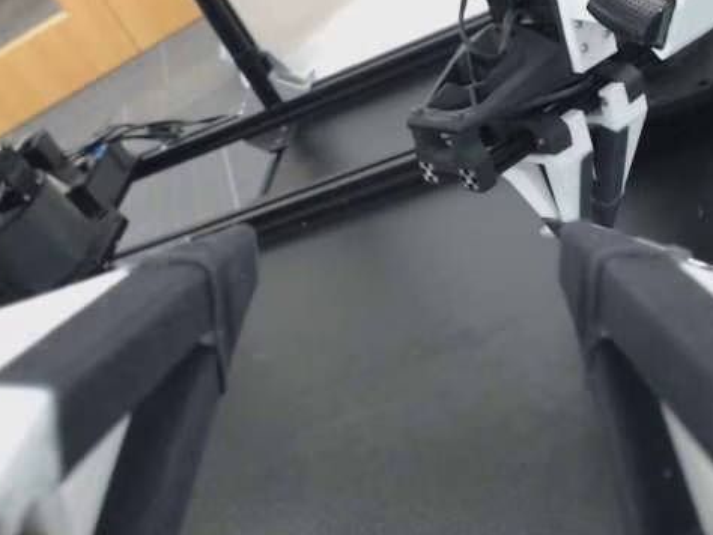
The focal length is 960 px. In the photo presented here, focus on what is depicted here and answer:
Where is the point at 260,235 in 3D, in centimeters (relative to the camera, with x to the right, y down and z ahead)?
(-7.3, -2.5, 73.8)

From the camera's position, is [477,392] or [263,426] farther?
[263,426]

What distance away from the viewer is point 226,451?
562 mm

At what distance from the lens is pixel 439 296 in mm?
570

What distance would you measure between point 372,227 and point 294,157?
0.175m

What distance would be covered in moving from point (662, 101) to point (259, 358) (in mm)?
296

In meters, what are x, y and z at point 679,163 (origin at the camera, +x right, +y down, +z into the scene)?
(0.188, -0.061, 0.553)

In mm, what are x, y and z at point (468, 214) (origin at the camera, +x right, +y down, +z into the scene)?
(73, -35, 620)

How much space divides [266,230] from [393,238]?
0.131 meters

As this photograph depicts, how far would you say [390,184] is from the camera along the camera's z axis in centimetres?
68.9

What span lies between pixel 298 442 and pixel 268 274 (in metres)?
0.181

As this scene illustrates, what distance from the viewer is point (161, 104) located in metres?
3.396

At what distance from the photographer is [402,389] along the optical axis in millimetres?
527

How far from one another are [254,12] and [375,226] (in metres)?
0.288

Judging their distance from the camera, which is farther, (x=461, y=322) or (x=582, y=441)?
(x=461, y=322)

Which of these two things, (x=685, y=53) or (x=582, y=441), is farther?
(x=685, y=53)

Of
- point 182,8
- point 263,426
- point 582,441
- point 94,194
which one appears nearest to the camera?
point 582,441

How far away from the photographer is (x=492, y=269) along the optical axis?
0.565 meters

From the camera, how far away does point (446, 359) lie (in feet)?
1.728

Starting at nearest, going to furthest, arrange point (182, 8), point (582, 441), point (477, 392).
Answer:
1. point (582, 441)
2. point (477, 392)
3. point (182, 8)

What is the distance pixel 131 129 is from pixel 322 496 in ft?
1.756

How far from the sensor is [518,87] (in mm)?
397

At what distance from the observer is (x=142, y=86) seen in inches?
145.01
